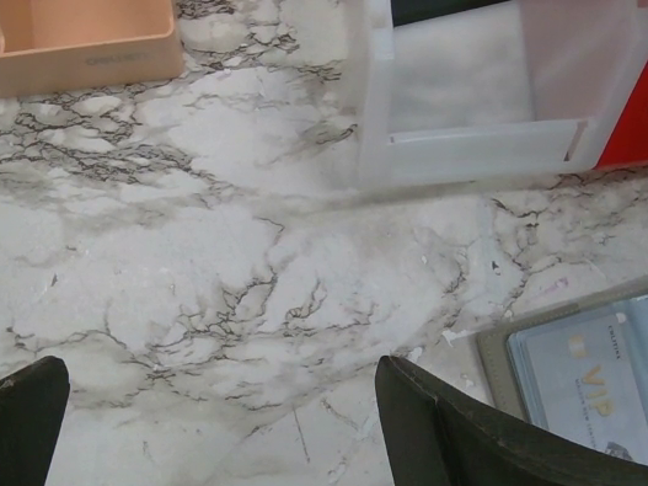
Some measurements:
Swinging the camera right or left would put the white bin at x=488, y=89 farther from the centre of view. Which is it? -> Left.
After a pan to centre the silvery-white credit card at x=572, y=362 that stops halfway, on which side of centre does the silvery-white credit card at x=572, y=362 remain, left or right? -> Right.
